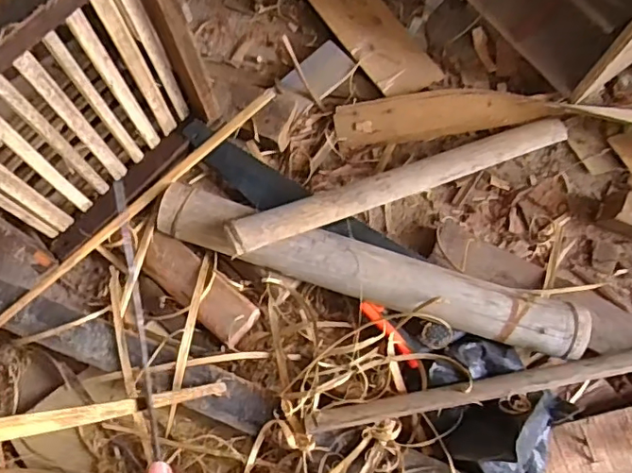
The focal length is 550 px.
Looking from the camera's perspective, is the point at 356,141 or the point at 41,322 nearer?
the point at 41,322

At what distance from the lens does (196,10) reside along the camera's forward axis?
2.738 ft

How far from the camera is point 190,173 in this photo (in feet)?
2.32

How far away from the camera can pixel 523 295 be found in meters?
0.66

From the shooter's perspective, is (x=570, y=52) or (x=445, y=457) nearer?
(x=445, y=457)

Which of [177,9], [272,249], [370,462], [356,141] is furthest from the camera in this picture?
[356,141]

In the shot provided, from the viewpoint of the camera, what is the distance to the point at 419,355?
2.120ft

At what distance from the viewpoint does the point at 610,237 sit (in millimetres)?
744

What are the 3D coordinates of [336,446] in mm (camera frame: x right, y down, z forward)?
(23, 232, 596)

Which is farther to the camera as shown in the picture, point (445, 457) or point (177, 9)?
point (445, 457)

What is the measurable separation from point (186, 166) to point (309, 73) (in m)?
0.23

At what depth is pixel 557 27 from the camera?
80.0cm

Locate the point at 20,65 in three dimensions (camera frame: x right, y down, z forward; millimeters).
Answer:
(-255, -147, 471)

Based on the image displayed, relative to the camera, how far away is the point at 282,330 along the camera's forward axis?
2.221 feet

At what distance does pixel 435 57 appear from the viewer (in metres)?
0.82

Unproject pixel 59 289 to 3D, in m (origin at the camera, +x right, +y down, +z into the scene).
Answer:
(-0.334, 0.069, 0.699)

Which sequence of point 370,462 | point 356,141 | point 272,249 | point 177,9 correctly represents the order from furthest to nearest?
point 356,141
point 272,249
point 370,462
point 177,9

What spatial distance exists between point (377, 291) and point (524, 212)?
252 millimetres

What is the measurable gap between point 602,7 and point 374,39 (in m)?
0.30

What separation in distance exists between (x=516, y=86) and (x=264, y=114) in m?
0.36

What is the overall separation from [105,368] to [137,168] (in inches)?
9.77

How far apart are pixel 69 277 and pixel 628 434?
0.70m

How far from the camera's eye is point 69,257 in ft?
2.14
